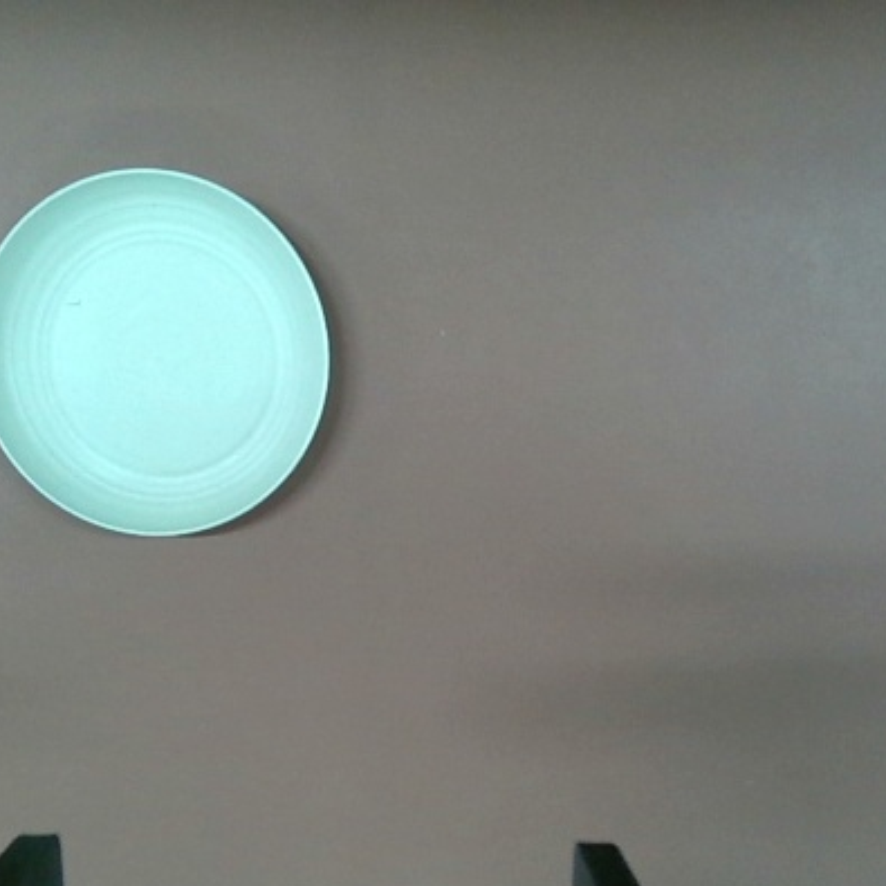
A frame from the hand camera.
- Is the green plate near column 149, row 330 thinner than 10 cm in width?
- No.
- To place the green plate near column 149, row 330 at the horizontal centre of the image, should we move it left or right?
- Right.
